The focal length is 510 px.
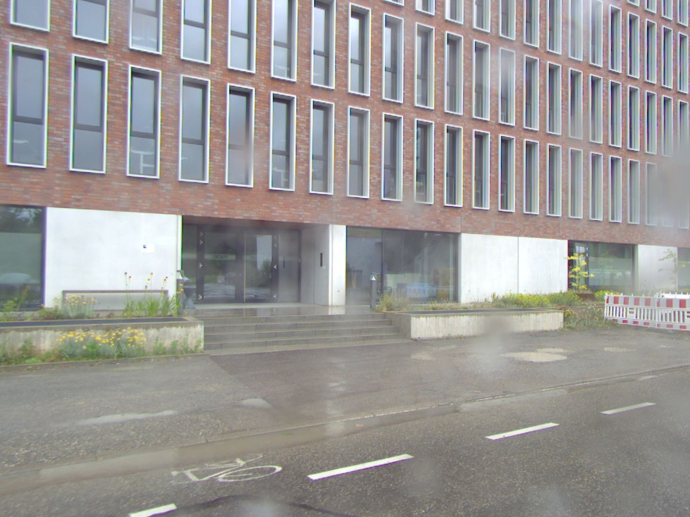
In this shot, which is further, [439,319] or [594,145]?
[594,145]

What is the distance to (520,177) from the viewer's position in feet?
68.4

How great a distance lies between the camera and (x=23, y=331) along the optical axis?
9.31 m

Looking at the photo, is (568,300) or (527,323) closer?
(527,323)

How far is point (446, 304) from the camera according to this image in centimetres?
1421

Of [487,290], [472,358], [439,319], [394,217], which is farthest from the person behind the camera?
[487,290]

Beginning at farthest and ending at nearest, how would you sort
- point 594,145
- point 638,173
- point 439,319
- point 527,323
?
point 638,173, point 594,145, point 527,323, point 439,319

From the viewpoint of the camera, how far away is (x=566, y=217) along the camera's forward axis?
72.8ft

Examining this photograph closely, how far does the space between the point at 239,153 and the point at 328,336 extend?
6.79 meters

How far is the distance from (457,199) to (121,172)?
38.0 feet

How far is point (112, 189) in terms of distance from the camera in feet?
46.1

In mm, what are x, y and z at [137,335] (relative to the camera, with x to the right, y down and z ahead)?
(-4003, 1422, 10030)

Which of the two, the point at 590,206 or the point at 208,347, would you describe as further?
the point at 590,206

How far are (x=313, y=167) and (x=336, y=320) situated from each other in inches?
289

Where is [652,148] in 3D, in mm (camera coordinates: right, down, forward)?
(15301, -5265, 25100)

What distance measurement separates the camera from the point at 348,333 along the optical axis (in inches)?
491

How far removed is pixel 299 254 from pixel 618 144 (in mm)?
16271

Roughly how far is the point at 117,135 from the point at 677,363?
1408cm

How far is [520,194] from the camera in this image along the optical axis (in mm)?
20851

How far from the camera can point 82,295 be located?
13.7 m

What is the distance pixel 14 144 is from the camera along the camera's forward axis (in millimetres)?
13278

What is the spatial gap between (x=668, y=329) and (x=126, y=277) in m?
14.9

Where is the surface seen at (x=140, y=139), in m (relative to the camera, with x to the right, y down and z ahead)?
(-5.69, -3.19, 14.51)
